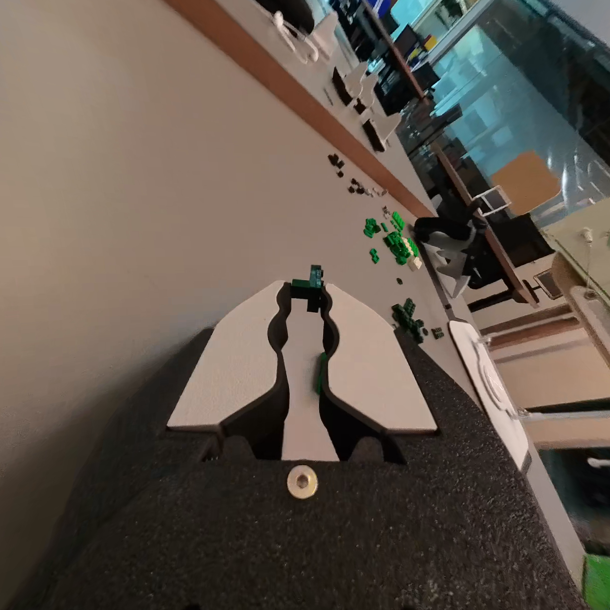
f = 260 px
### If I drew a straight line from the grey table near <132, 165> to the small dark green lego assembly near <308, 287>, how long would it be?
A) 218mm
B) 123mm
B

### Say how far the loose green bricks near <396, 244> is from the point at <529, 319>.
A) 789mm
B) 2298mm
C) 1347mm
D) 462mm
B

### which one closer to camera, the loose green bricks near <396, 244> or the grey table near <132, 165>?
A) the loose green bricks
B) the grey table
B

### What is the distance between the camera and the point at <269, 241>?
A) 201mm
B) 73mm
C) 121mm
A

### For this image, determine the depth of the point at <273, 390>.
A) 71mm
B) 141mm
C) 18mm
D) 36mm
A

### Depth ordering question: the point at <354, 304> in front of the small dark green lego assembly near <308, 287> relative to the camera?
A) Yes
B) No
A

